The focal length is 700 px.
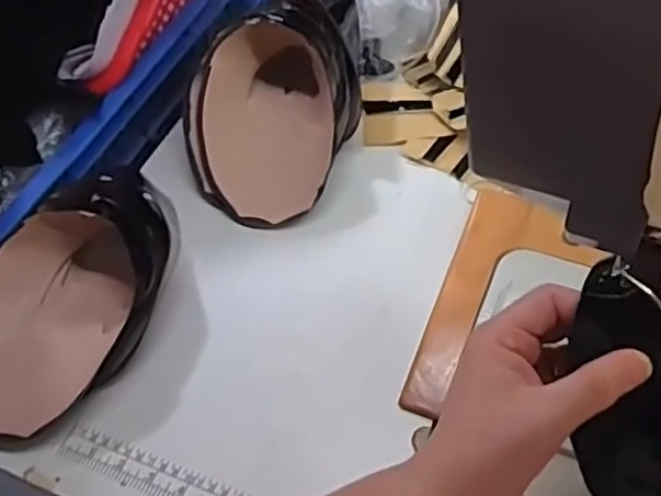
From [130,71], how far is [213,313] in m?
0.246

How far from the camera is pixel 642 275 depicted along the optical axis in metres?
0.291

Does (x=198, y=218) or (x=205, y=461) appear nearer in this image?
(x=205, y=461)

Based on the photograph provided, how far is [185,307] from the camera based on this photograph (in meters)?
0.570

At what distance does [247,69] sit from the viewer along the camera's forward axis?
0.672m

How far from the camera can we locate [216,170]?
61.7cm

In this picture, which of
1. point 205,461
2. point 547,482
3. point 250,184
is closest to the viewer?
point 547,482

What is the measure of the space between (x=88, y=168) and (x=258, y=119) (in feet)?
0.506

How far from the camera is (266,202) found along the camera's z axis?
1.990 ft

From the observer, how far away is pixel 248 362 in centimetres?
53.4

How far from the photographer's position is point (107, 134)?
0.643 m

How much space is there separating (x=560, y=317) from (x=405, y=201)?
0.296 metres

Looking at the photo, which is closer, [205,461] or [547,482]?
[547,482]

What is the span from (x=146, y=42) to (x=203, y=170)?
0.139 meters

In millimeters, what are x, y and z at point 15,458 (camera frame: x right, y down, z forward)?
(-221, 149, 513)

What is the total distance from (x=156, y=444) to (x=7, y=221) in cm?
21.4

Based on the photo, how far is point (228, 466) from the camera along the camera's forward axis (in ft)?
1.611

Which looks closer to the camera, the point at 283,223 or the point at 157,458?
the point at 157,458

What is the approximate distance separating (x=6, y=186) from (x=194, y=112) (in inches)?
6.71

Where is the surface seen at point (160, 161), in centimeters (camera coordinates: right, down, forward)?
(-15.5, -7.9, 66.5)

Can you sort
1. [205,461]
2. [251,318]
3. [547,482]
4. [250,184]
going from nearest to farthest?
[547,482], [205,461], [251,318], [250,184]

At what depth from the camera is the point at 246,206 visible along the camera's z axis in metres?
0.605

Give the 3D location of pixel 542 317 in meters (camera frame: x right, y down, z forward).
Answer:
(0.100, 0.033, 0.321)
